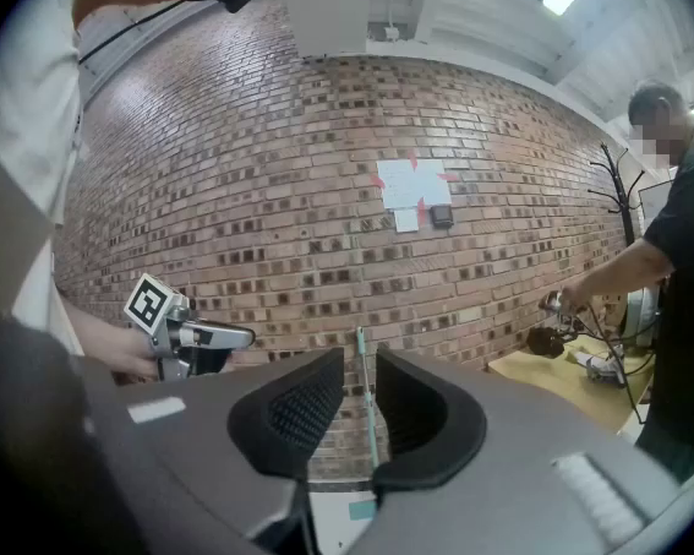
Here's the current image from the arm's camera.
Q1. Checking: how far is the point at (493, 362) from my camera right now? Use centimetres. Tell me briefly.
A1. Around 68.7 cm.

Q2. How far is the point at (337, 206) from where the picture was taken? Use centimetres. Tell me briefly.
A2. Depth: 69.2 cm.

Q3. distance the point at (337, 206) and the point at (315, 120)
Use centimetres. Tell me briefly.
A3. About 44.9 cm, straight-line.

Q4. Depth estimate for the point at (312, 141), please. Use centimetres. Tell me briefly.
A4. Approximately 68.2 cm.

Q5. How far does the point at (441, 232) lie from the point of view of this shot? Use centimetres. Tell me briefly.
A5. Close to 68.2 cm.

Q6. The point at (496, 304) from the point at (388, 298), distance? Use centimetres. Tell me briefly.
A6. Around 50.8 cm, point to point.

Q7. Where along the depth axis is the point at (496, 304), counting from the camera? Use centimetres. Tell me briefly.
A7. Its depth is about 68.6 cm.

